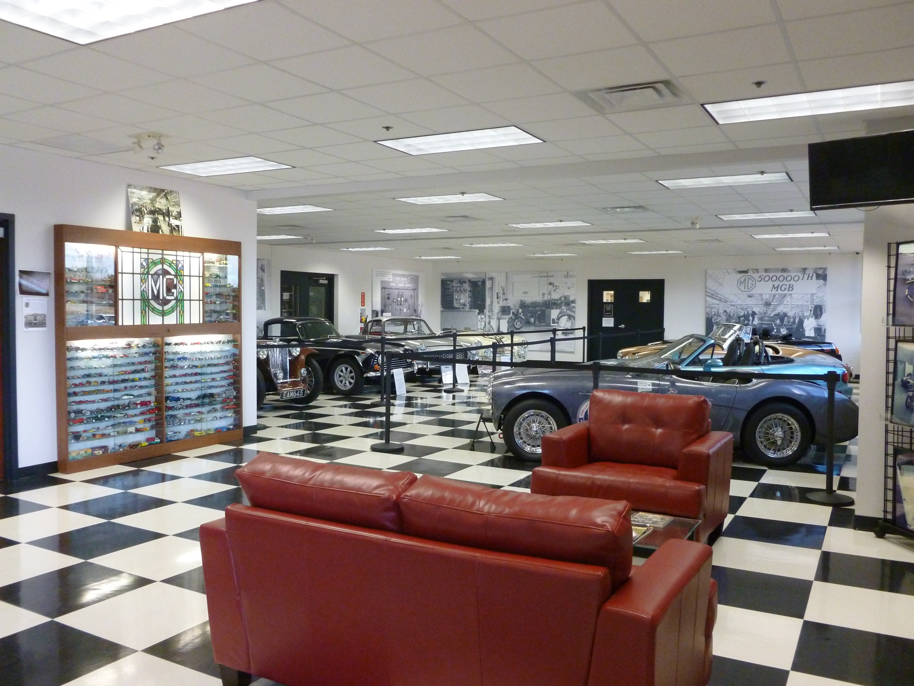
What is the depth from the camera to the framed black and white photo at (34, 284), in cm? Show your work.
Edges: (18, 283), (50, 283)
Real span across the view ~ 27.8 cm
Span in pixels = 50 - 18 = 32 px
Focal length ~ 740 px
Distance = focal length * real span / span in pixels = 740 * 27.8 / 32 = 642.9 cm
